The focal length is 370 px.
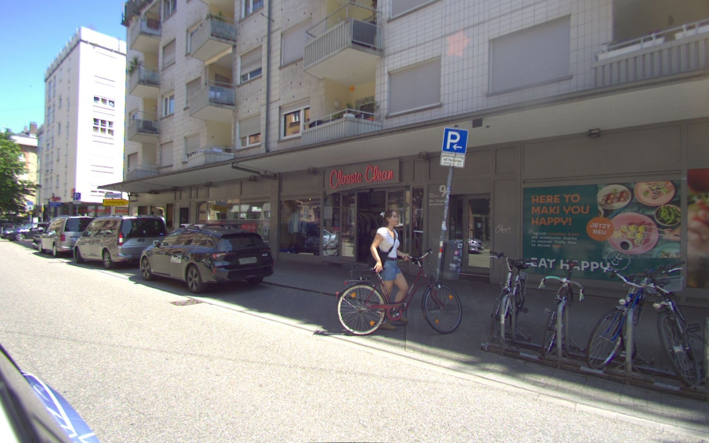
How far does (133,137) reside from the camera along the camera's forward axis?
2133 centimetres

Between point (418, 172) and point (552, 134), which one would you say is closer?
point (552, 134)

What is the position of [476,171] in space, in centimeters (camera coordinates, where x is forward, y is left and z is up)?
(942, -326, 120)

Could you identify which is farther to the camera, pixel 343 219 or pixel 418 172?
pixel 343 219

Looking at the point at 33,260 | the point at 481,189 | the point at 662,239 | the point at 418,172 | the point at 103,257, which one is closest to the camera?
the point at 662,239

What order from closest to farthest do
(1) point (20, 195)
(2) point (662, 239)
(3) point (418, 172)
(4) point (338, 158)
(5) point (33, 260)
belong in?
(2) point (662, 239), (3) point (418, 172), (4) point (338, 158), (5) point (33, 260), (1) point (20, 195)

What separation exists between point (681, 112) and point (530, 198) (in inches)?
116

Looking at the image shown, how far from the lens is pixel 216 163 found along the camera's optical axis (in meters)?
15.6

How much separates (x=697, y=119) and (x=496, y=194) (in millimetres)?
3937

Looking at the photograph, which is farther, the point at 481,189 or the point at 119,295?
the point at 481,189

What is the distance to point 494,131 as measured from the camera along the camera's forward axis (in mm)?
8194

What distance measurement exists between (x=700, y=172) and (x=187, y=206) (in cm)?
1970

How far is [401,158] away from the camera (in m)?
10.8

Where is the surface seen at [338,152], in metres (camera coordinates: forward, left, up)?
(10.71, 0.29, 1.92)

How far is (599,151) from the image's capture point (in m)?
7.61

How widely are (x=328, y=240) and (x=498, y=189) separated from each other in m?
6.08

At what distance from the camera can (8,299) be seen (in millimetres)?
7225

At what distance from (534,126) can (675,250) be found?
133 inches

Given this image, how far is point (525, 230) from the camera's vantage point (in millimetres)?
8538

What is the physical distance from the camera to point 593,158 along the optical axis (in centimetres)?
770

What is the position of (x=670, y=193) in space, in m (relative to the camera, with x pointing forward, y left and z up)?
(6.87, -6.00, 0.48)

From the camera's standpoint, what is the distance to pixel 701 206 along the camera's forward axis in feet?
21.7

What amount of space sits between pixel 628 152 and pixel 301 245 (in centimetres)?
1103
